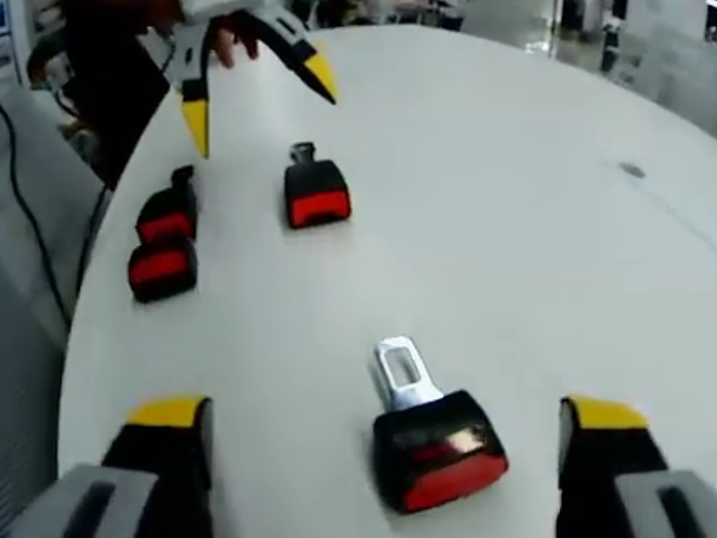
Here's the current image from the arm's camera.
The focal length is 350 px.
[request] please estimate depth for the spot at pixel (146, 365)
(in cm)
[reply] 18.6 centimeters
[request] please estimate depth for the spot at pixel (500, 286)
(in cm)
[reply] 22.5 centimeters
[request] please estimate depth for the spot at pixel (472, 410)
(in cm)
[reply] 13.5 centimeters
[request] please estimate depth for the spot at pixel (659, 169)
(in cm)
[reply] 35.9 centimeters
[request] please estimate depth for the spot at pixel (141, 181)
(in cm)
[reply] 36.1 centimeters
[request] please estimate depth for the spot at pixel (411, 71)
(in cm)
[reply] 65.8 centimeters
[request] Looking at this photo, what's the depth of the spot at pixel (619, 52), in cm?
[reply] 186.8 centimeters
